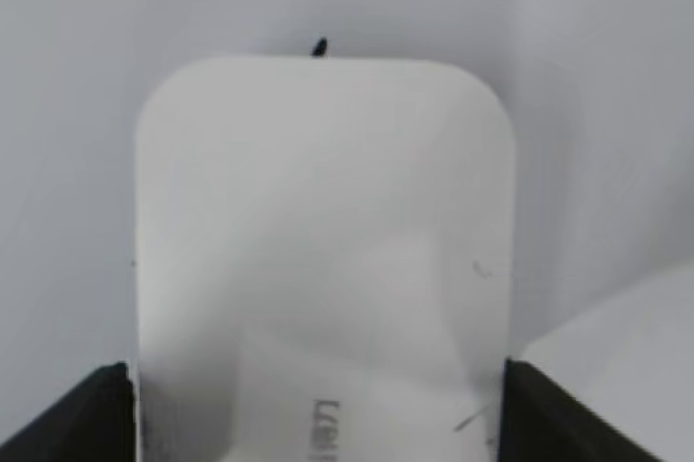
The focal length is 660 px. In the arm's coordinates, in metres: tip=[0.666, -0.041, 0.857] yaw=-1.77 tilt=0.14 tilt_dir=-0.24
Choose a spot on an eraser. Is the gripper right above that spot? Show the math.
Eraser: pixel (320, 320)
Spot straight below the gripper: (309, 407)
Offset right in the picture ≈ 0.001 m
Offset up in the picture ≈ 0.020 m
Picture right, in the arm's axes = (cos(yaw), sin(yaw)) = (cos(-1.77), sin(-1.77)) = (-0.198, -0.980)
Picture up, in the arm's axes = (-sin(yaw), cos(yaw)) = (0.980, -0.198)
Move = offset right × picture right + offset up × picture up = 0.001 × (-0.198, -0.980) + 0.020 × (0.980, -0.198) = (0.019, -0.005) m
Target = tip + move = (0.666, -0.041) + (0.019, -0.005) = (0.685, -0.046) m
Distance to move = √(0.019² + (-0.005)²) = 0.01965 m
Lined up (within 0.02 m)? 0.01965 < 0.02, so yes
